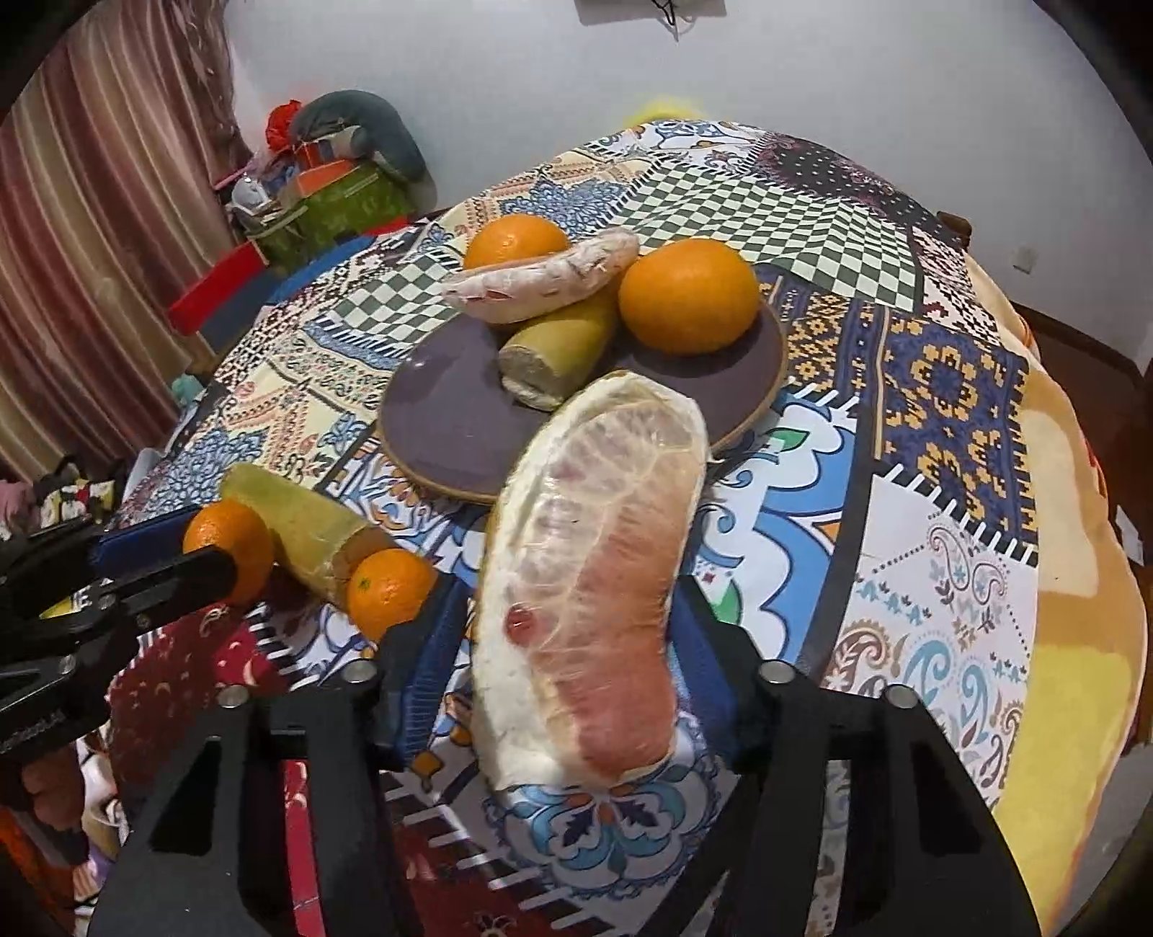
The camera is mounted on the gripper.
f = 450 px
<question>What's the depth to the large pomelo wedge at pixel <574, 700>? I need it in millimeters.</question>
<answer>about 100mm</answer>
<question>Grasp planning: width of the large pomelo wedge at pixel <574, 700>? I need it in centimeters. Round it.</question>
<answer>about 5cm</answer>
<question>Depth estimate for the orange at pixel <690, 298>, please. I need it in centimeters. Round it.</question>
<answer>about 16cm</answer>
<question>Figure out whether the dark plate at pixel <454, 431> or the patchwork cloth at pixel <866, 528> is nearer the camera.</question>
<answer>the patchwork cloth</answer>
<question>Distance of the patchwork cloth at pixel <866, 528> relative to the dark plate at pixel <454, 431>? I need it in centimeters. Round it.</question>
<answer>about 17cm</answer>
